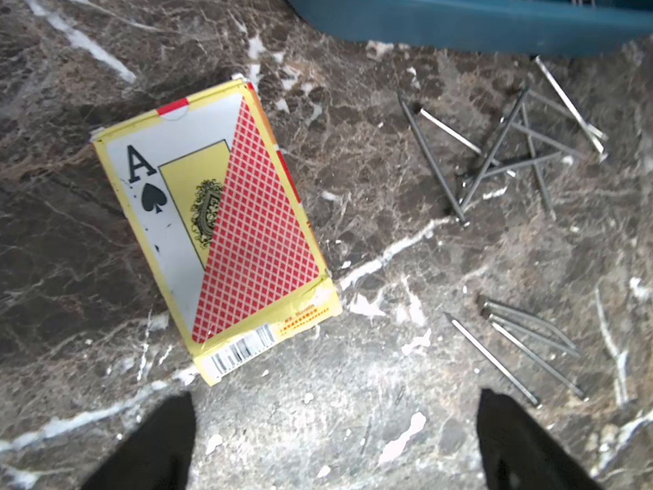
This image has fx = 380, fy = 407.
how much to move the arm left or right and up or down so it lines up with the yellow cardboard playing-card box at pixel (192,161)
Answer in centimetres. 6.0 centimeters to the left / 3.0 centimeters up.
Compute the distance along the gripper's forward axis from the finger tips to the yellow cardboard playing-card box. Answer in centimetres. Approx. 8.3 centimeters.
